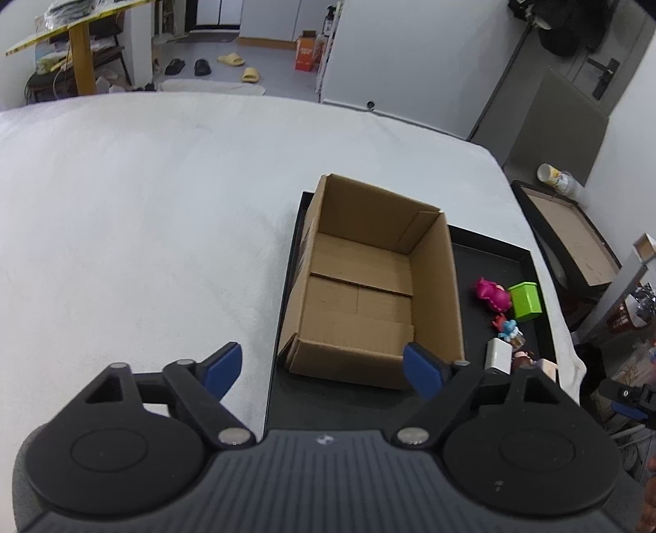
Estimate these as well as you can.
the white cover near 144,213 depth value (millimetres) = 361
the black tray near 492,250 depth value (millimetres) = 440
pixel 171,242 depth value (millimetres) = 345
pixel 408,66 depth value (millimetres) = 1233
